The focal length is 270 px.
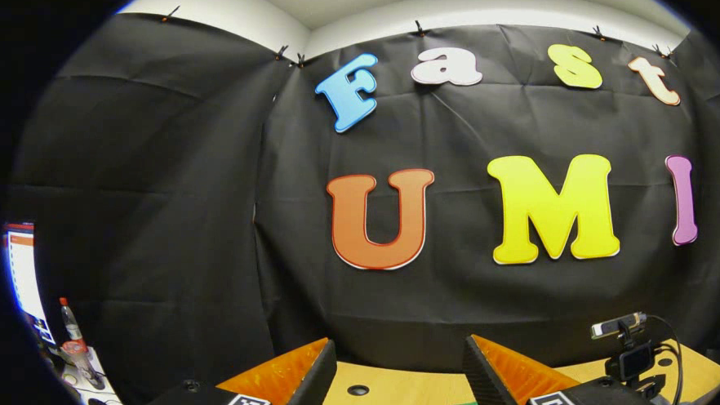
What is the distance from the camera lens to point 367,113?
0.841m

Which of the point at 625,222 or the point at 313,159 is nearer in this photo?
the point at 625,222

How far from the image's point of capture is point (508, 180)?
1.845ft

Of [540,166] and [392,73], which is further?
[392,73]

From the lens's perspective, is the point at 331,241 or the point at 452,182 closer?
the point at 452,182

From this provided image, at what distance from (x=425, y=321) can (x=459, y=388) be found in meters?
0.216

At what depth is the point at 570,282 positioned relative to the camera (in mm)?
428

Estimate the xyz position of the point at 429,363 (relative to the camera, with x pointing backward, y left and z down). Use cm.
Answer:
(-55.1, -17.1, 48.4)

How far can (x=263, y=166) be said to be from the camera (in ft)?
2.829

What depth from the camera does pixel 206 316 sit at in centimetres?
58.6

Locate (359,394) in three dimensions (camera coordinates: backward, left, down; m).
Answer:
(-0.441, 0.023, 0.487)

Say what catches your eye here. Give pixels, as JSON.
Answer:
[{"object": "bottle", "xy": [73, 336]}]

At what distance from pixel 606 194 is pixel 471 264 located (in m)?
0.412

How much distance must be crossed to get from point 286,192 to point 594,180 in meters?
0.875

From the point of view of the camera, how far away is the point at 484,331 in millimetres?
501

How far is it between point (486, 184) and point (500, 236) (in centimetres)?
15.0

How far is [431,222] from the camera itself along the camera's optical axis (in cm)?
62.8

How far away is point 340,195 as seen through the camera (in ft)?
2.528
